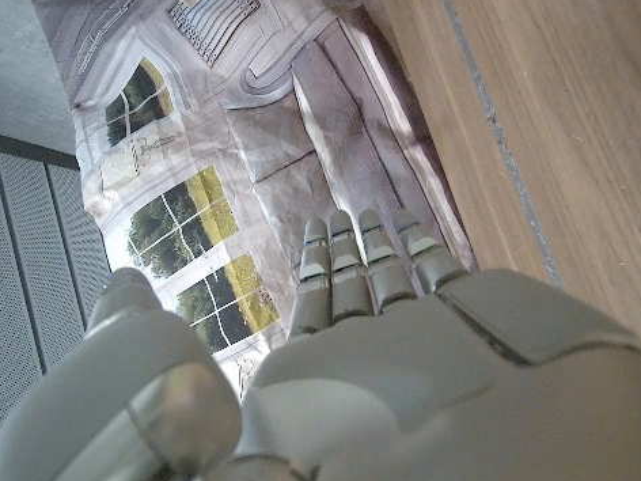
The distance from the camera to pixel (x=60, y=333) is 1.20 metres.
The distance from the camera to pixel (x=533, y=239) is 0.32 metres.
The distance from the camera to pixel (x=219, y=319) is 0.63 metres.
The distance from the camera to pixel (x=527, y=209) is 0.31 metres.
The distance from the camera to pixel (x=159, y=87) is 0.76 metres.
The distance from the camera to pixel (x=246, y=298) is 0.61 metres.
